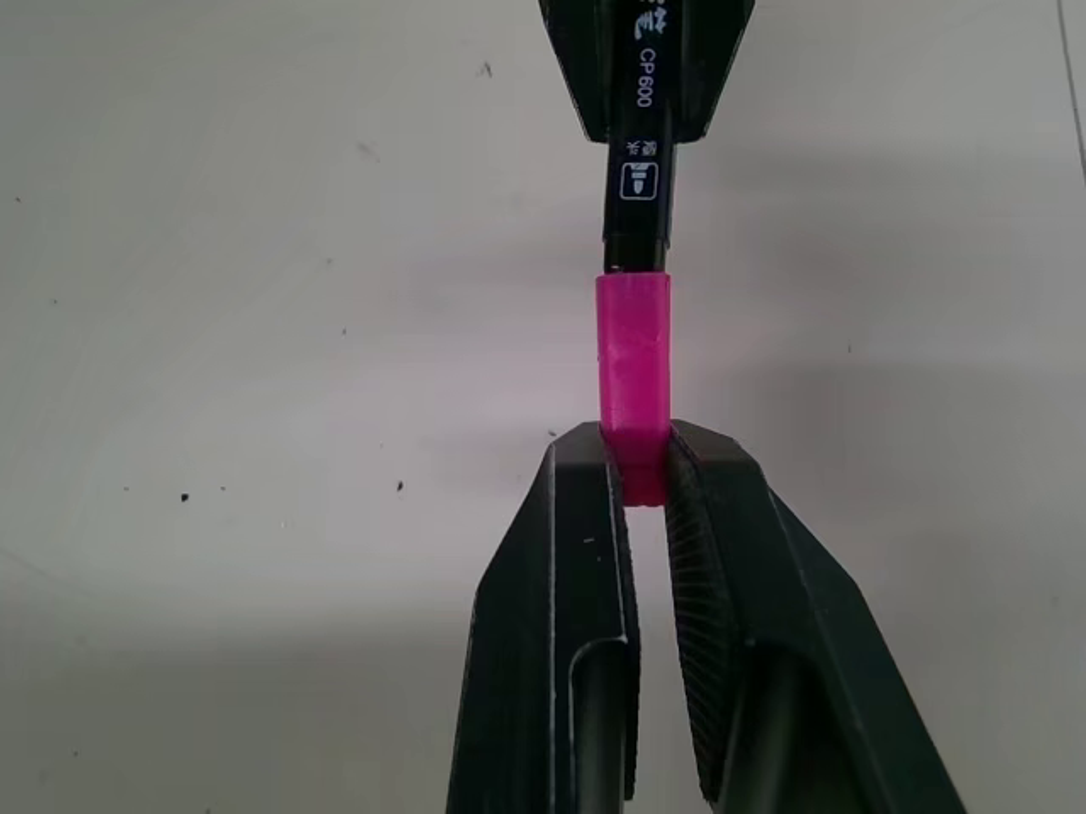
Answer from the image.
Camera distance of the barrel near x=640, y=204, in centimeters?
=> 10 centimeters.
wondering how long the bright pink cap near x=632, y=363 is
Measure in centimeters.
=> 3 centimeters.
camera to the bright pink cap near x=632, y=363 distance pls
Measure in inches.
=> 4 inches.
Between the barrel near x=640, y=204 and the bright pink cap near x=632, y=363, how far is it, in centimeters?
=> 2 centimeters.
